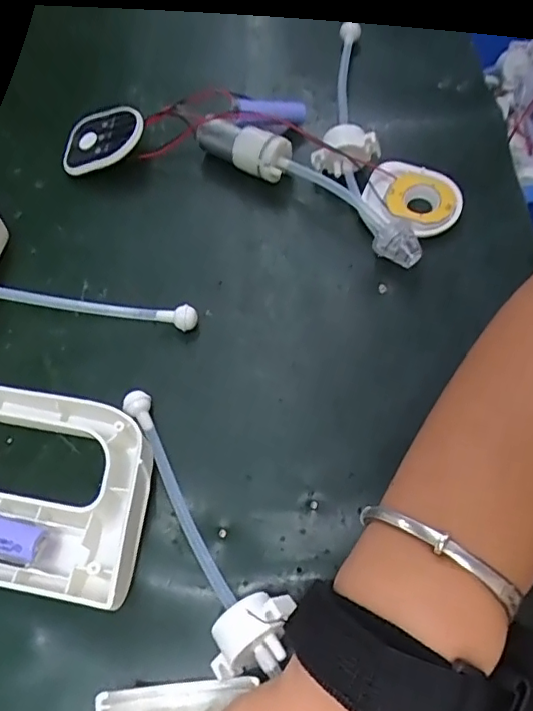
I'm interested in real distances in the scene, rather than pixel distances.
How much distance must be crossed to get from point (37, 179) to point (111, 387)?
0.169m

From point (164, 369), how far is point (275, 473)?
0.082 m

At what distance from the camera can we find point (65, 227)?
362 millimetres

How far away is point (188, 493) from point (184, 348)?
0.081 meters

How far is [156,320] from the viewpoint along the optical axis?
311mm

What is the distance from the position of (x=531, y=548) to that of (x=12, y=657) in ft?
0.740

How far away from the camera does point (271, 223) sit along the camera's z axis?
0.346m

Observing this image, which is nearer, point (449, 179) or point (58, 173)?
point (449, 179)

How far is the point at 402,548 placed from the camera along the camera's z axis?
0.190 m

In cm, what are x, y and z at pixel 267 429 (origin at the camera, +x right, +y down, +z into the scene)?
(0.0, 3.8, 29.3)

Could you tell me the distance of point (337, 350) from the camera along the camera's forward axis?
309mm

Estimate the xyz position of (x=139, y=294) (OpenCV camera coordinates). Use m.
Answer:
(-0.075, -0.036, 0.332)

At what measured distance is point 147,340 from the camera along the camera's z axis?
1.013 ft

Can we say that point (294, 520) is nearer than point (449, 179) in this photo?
Yes

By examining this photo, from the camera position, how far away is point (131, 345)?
0.308 m

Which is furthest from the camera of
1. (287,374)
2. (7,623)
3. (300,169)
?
(300,169)

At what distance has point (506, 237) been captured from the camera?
0.328 metres

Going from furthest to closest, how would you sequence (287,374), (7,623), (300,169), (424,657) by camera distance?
(300,169), (287,374), (7,623), (424,657)

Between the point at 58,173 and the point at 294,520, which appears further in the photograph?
the point at 58,173

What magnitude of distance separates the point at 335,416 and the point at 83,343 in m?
0.146

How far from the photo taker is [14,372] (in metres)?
0.319

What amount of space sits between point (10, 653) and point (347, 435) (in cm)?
18.3

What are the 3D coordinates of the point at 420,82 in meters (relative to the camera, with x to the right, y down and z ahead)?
(0.112, -0.199, 0.410)
